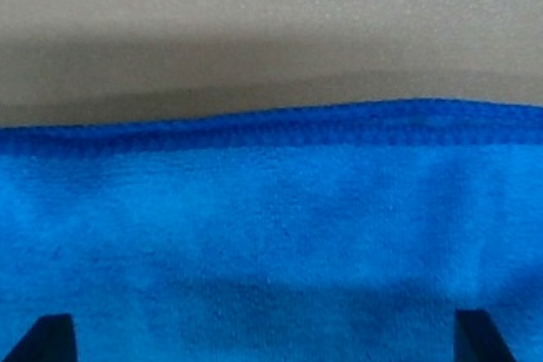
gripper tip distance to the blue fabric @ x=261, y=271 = 1.3 centimetres
